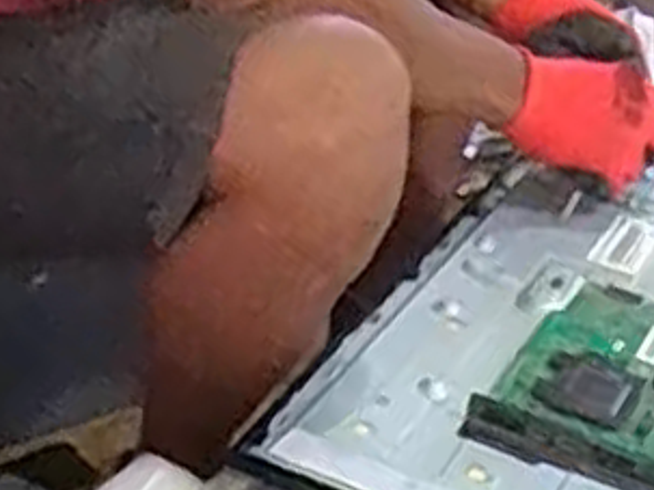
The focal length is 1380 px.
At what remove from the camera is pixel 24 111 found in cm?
99.2

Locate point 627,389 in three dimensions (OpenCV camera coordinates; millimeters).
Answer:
(196, 94, 887)

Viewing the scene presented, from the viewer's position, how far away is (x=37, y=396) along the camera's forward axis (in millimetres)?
1249

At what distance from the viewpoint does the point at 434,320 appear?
3.133ft

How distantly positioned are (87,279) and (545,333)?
398 millimetres

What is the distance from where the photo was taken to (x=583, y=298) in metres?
0.986

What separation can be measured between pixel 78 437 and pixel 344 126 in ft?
1.923

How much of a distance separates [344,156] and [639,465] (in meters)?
0.263

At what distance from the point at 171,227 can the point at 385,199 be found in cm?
14.0

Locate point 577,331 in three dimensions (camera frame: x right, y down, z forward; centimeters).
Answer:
(17.3, 5.9, 94.3)

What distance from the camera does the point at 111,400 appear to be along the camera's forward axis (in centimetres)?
123.7

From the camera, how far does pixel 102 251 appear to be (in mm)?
1110

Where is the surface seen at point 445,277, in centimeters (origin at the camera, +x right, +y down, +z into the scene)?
(8.7, 2.4, 101.1)

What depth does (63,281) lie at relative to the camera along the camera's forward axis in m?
1.146

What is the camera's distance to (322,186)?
799 mm

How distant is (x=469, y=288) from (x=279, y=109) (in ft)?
0.887

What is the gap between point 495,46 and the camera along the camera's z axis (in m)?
1.019
